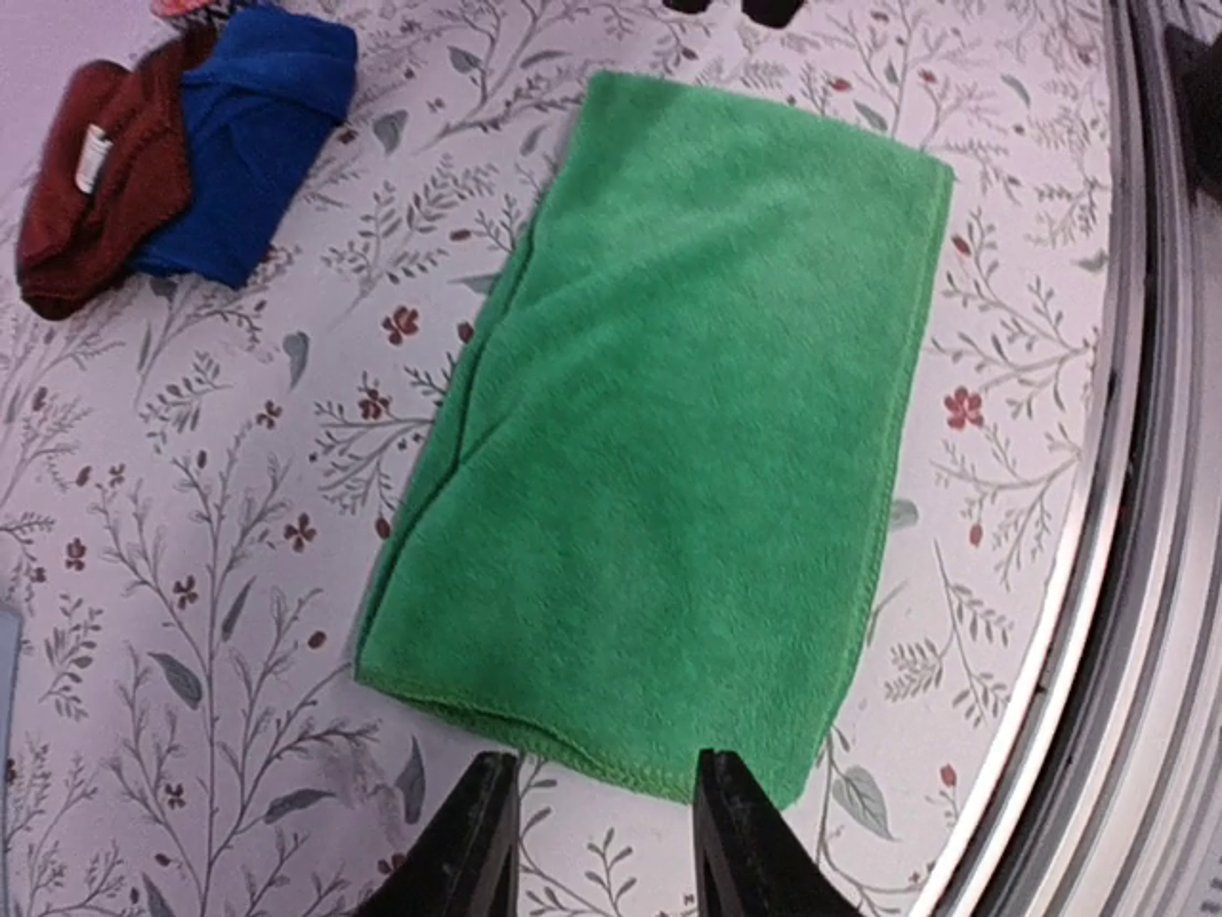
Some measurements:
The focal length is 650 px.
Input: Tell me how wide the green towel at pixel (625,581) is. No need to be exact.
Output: 160 millimetres.
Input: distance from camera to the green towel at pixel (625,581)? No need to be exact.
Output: 202 millimetres.
